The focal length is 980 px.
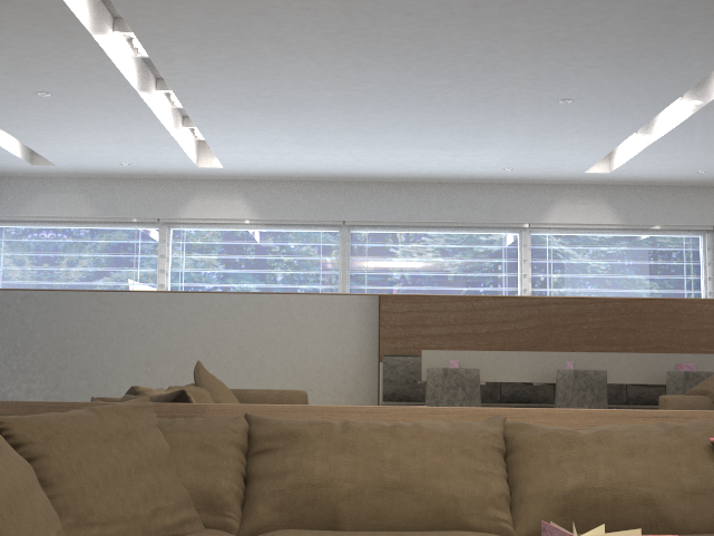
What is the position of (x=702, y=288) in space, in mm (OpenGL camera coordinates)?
(3330, -190, -9536)

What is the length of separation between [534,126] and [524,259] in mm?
2560

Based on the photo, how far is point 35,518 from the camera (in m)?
1.82

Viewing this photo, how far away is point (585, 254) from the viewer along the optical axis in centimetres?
956

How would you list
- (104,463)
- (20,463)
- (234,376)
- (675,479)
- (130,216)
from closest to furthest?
(20,463)
(104,463)
(675,479)
(234,376)
(130,216)

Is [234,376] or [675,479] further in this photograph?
[234,376]

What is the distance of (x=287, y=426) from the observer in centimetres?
258

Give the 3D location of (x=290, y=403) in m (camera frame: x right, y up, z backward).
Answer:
(-0.19, -0.39, -2.84)

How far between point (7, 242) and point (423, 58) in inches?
220

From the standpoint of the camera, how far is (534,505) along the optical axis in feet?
8.11

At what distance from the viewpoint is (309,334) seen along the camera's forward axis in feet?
9.38

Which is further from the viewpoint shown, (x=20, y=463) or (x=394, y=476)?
(x=394, y=476)

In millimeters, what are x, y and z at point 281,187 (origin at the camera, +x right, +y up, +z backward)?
(-728, 772, -9432)

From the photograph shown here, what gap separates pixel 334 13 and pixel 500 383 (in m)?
2.57

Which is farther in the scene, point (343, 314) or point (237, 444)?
point (343, 314)

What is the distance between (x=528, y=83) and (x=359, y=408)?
3.65 metres

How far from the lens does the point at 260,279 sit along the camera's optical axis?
9.52 metres

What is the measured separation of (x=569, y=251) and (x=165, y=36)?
5.46m

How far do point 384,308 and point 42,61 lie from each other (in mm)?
3634

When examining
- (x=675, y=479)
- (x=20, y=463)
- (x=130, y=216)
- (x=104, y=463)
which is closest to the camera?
(x=20, y=463)

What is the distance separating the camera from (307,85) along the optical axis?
20.0ft

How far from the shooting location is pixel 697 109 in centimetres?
661

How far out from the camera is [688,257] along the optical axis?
31.4 ft
